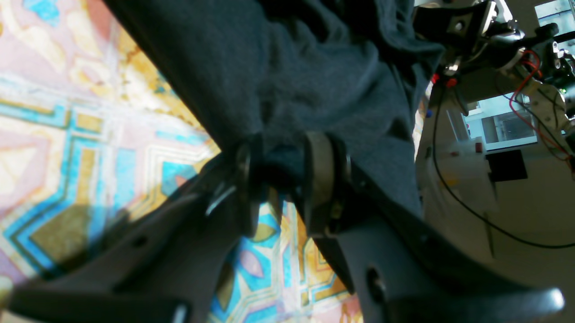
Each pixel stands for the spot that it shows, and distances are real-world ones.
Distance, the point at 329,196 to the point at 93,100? 8.4 cm.
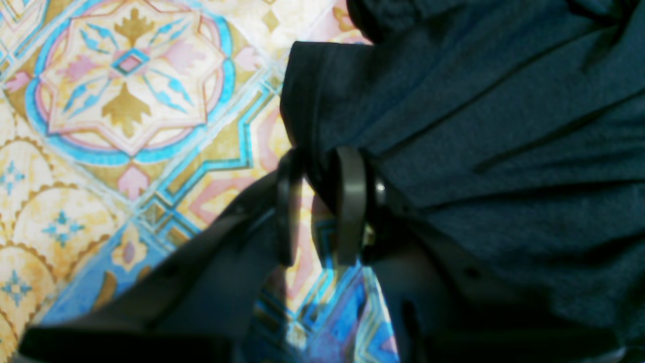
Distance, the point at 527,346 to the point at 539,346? 0.2 cm.
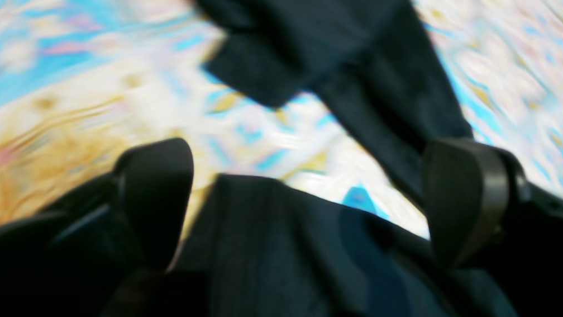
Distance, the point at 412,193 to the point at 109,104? 16.8 cm.
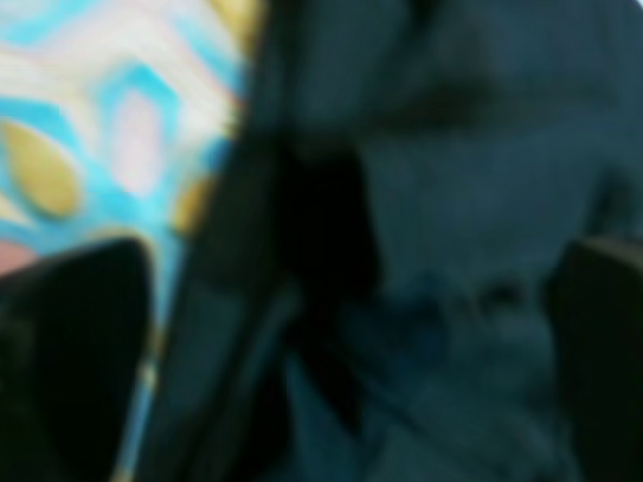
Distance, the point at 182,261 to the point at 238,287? 1.2 cm.
